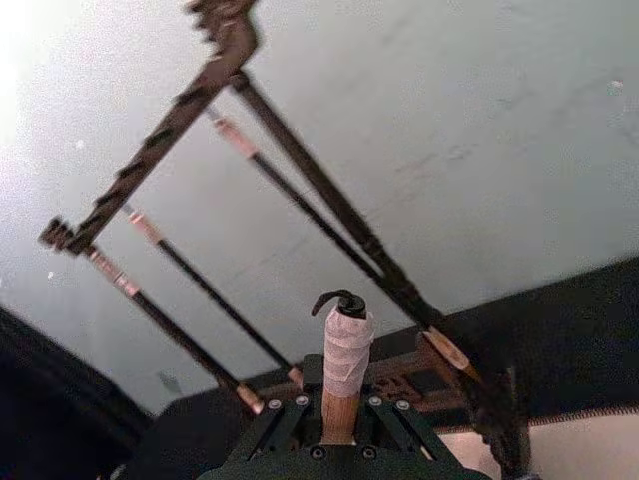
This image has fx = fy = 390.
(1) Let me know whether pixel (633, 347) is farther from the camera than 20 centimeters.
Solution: Yes
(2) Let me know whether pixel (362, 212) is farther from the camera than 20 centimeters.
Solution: Yes
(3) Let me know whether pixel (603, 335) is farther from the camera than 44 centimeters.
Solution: No
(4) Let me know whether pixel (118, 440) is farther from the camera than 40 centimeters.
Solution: Yes
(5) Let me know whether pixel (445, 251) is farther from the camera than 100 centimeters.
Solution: No
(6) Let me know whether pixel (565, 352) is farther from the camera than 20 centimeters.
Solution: Yes
